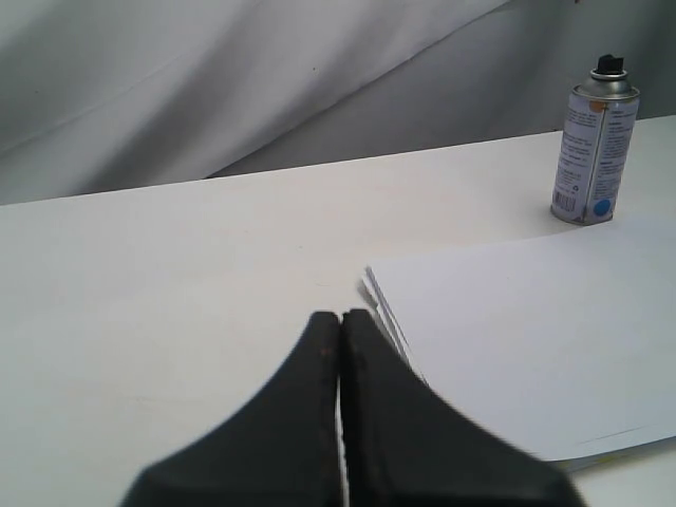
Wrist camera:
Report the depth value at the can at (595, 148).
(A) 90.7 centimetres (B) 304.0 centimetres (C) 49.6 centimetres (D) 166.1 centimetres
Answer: (C)
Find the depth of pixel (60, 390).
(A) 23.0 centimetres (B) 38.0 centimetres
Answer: (B)
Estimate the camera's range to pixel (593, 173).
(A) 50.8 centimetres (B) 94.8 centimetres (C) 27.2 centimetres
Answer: (A)
